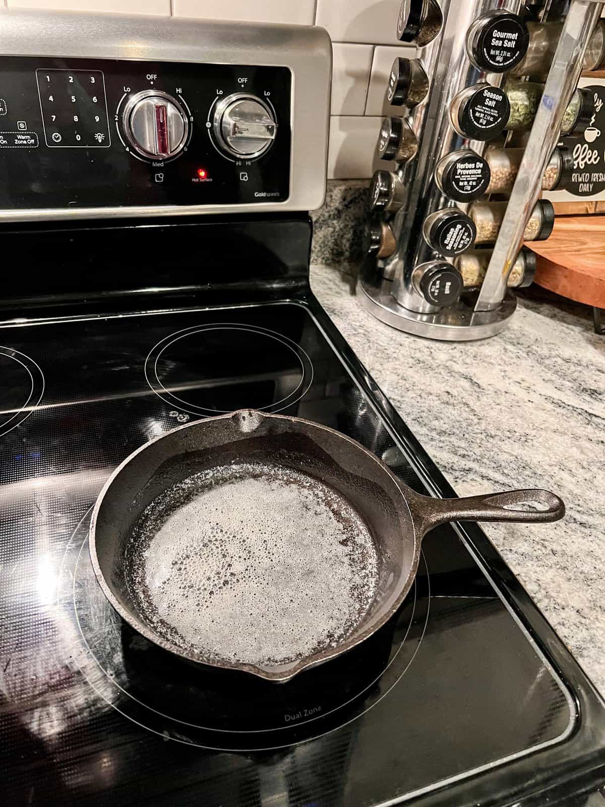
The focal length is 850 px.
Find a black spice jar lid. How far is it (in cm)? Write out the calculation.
Location: (498, 41)
Edges: (476, 65), (519, 17)
Span in the image = √((519 − 476)² + (65 − 17)²) = 64 px
True span ≈ 4.8 cm
Depth = focal length × true span / span in the image = 850 × 4.8 / 64 = 63.8 cm
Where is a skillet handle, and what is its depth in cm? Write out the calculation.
Location: (486, 509)
Edges: (412, 512), (564, 504)
Span in the image = √((564 − 412)² + (512 − 504)²) = 152 px
True span ≈ 9.3 cm
Depth = focal length × true span / span in the image = 850 × 9.3 / 152 = 52.0 cm
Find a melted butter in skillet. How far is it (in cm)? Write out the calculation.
Location: (251, 566)
Edges: (125, 559), (377, 571)
Span in the image = √((377 − 125)² + (571 − 559)²) = 252 px
True span ≈ 15.7 cm
Depth = focal length × true span / span in the image = 850 × 15.7 / 252 = 53.0 cm
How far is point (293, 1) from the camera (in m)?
0.766
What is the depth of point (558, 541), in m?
0.584
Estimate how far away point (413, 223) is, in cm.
76.5
